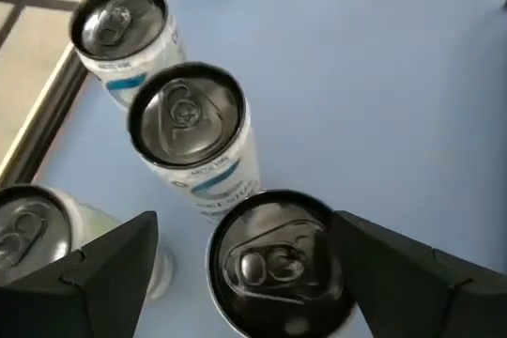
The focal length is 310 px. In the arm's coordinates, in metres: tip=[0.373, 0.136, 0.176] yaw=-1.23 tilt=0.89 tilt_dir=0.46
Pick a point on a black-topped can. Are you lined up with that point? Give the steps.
Black-topped can: pixel (275, 263)
Where the gripper would land if it went straight down: (246, 230)
Error right in the picture ~ 0.010 m
Error up in the picture ~ -0.012 m
Picture right, in the arm's axes = (cos(yaw), sin(yaw)) = (cos(-1.23), sin(-1.23)) = (0.334, -0.942)
Picture up, in the arm's axes = (-sin(yaw), cos(yaw)) = (0.942, 0.334)
Move = error right * picture right + error up * picture up = 0.010 * (0.334, -0.942) + (-0.012) * (0.942, 0.334) = (-0.008, -0.013) m
Goal = tip + move = (0.373, 0.136) + (-0.008, -0.013) = (0.365, 0.123) m
Length of the move = sqrt((-0.008)**2 + (-0.013)**2) = 0.015 m
Lined up (within 0.02 m)? 0.015 < 0.02, so yes
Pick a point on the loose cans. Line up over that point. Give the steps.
Loose cans: pixel (187, 116)
Where the gripper would land if it went straight down: (246, 230)
Error right in the picture ~ -0.024 m
Error up in the picture ~ 0.053 m
Picture right, in the arm's axes = (cos(yaw), sin(yaw)) = (cos(-1.23), sin(-1.23)) = (0.334, -0.942)
Picture up, in the arm's axes = (-sin(yaw), cos(yaw)) = (0.942, 0.334)
Move = error right * picture right + error up * picture up = -0.024 * (0.334, -0.942) + 0.053 * (0.942, 0.334) = (0.042, 0.040) m
Goal = tip + move = (0.373, 0.136) + (0.042, 0.040) = (0.415, 0.176) m
Length of the move = sqrt(0.042**2 + 0.040**2) = 0.058 m
Lined up to begin with (within 0.02 m)? 0.058 >= 0.02, so no
